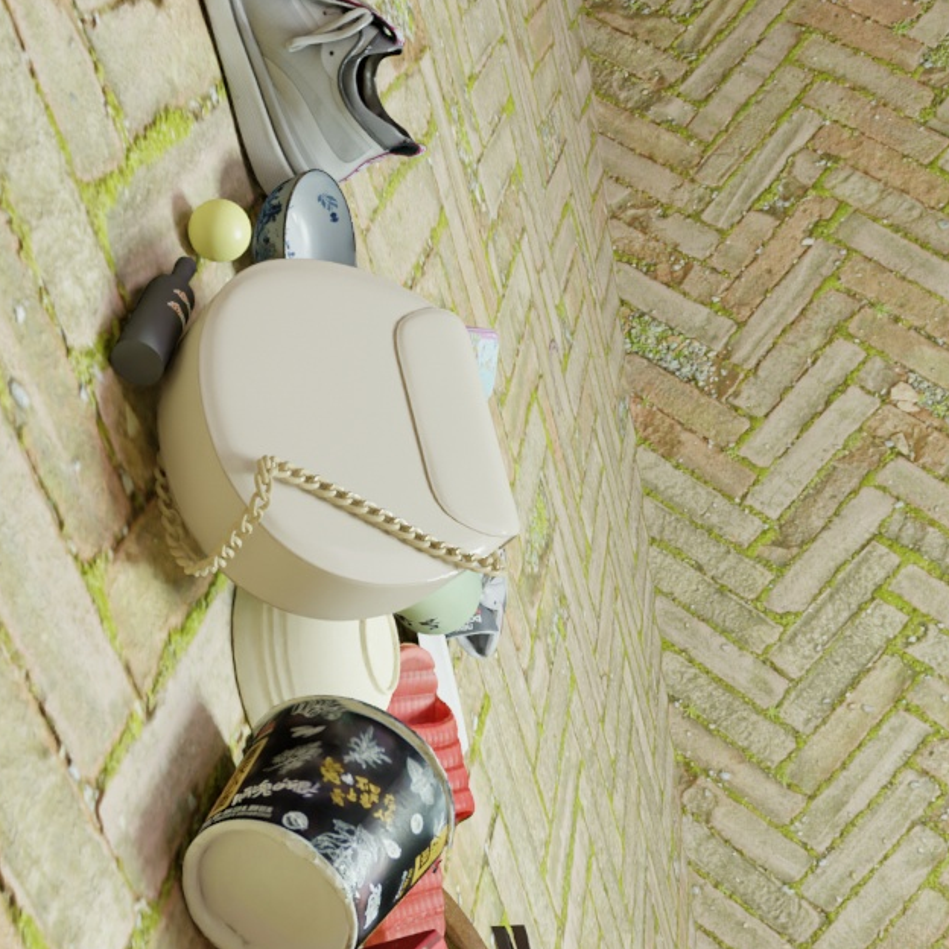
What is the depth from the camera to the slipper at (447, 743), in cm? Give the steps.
Edge pixels: (430, 649), (401, 937)
Actual size across the view ≈ 21.4 cm
Apparent size = √((430 − 401)² + (937 − 649)²) = 289 px
Focal length ≈ 1400 px
Depth = focal length × actual size / apparent size = 1400 × 21.4 / 289 = 103.7 cm
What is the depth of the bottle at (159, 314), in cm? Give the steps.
Edge pixels: (186, 256), (128, 386)
Actual size across the view ≈ 8.3 cm
Apparent size = √((186 − 128)² + (386 − 256)²) = 142 px
Depth = focal length × actual size / apparent size = 1400 × 8.3 / 142 = 81.8 cm
